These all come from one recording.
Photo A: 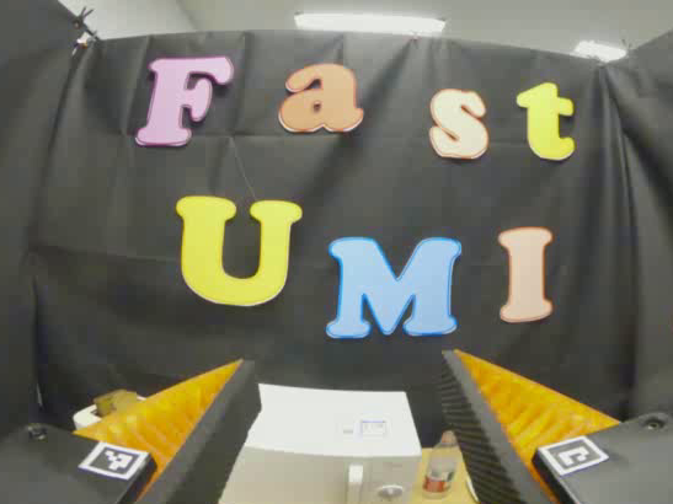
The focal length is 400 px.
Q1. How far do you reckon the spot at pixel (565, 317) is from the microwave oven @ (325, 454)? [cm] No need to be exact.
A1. 86

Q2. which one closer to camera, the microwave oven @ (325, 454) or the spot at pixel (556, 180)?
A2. microwave oven @ (325, 454)

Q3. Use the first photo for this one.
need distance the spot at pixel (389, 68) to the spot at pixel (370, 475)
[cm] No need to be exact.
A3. 121

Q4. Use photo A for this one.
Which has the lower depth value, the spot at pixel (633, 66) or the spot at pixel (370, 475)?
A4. spot at pixel (370, 475)

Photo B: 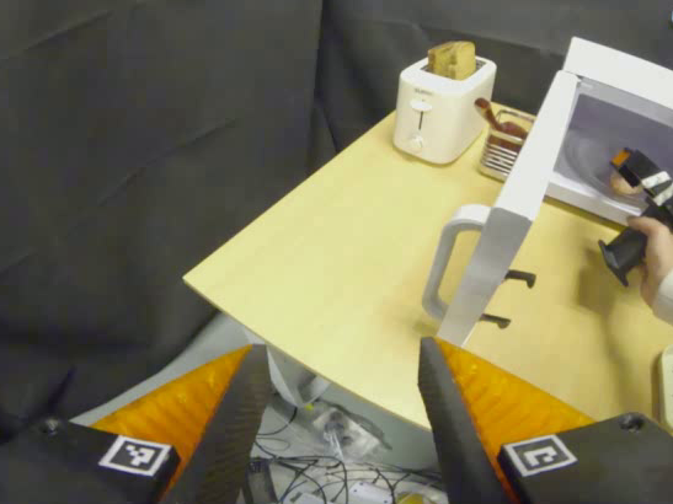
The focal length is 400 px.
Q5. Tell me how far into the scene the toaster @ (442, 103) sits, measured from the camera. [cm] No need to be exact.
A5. 59

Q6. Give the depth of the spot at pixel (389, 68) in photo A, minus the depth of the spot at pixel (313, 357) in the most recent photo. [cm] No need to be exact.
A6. 64

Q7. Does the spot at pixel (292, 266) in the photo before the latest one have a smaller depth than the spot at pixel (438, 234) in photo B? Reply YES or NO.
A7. NO

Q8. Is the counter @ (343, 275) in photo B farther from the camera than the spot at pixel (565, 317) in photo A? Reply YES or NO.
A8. NO

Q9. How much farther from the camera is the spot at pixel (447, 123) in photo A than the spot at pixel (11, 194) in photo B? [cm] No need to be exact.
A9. 54

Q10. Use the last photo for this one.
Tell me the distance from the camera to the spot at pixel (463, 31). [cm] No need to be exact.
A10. 80

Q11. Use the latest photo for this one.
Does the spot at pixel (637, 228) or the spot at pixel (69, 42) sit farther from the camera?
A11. spot at pixel (69, 42)

